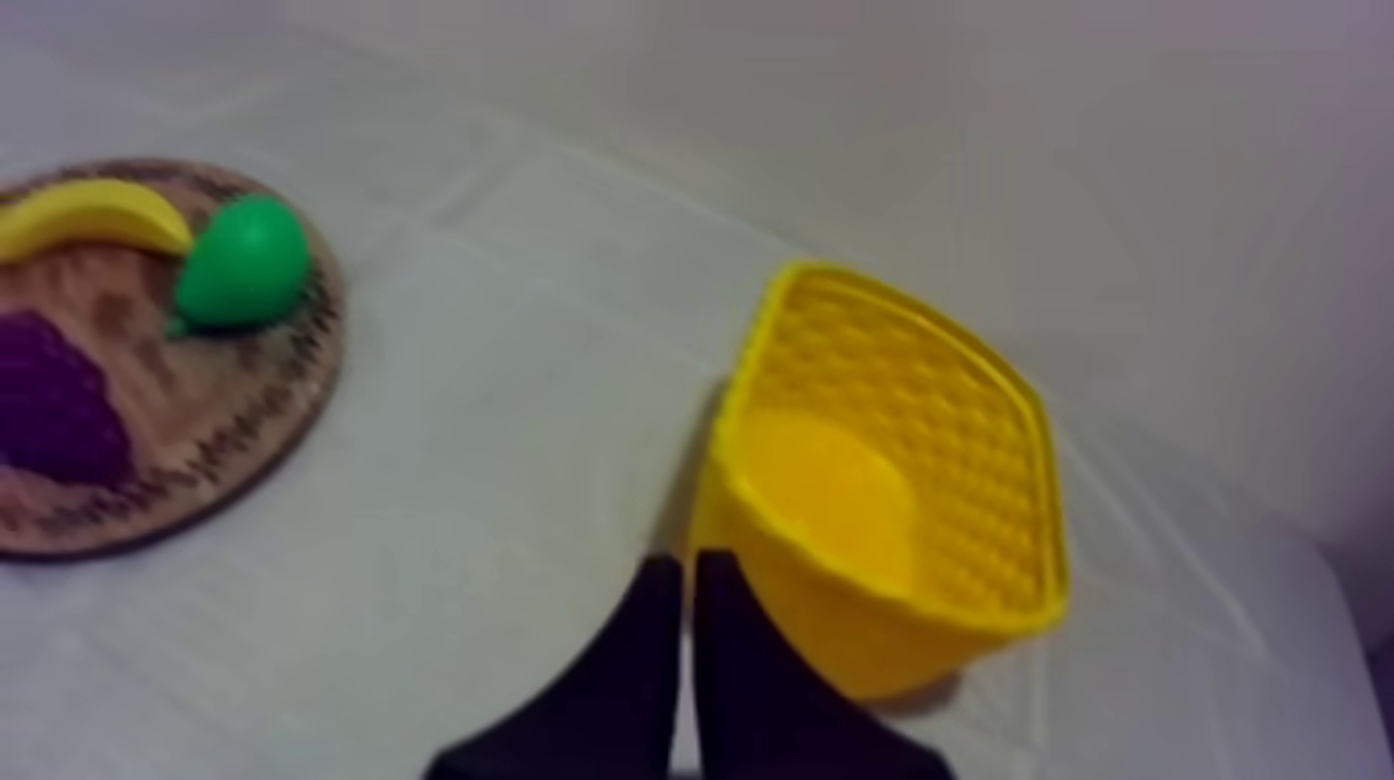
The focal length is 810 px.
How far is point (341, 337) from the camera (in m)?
0.388
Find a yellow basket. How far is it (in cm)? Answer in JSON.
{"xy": [878, 496], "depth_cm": 47.0}
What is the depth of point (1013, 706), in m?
0.399
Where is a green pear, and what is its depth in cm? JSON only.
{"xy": [239, 289], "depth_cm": 34.7}
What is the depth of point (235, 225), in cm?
34.2
